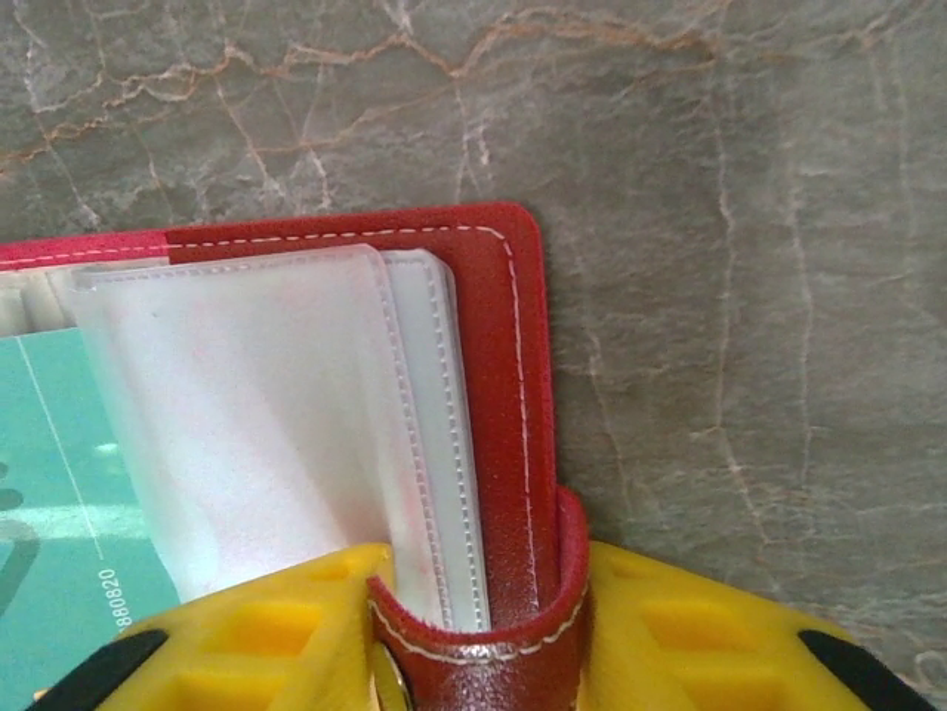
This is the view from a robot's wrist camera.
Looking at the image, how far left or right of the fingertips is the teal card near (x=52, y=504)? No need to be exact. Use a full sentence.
The off-center distance of the teal card near (x=52, y=504) from the gripper centerline is 75 millimeters to the left.
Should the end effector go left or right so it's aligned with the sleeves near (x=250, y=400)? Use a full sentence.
The lateral correction needed for the sleeves near (x=250, y=400) is to the left.
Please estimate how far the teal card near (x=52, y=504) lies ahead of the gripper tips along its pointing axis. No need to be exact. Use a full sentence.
Along the gripper's pointing direction, the teal card near (x=52, y=504) lies ahead of the fingertips by 9 millimeters.
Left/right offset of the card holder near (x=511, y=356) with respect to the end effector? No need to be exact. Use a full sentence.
The lateral offset of the card holder near (x=511, y=356) from the gripper fingertips is 4 millimeters to the right.
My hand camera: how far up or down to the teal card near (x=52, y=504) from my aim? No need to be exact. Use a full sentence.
The up/down offset of the teal card near (x=52, y=504) from the tool axis, in the gripper's own frame, is 5 millimeters up.
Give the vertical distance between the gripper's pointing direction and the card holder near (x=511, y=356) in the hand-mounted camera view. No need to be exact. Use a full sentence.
In the gripper frame, the vertical correction needed to align with the card holder near (x=511, y=356) is 38 millimeters up.
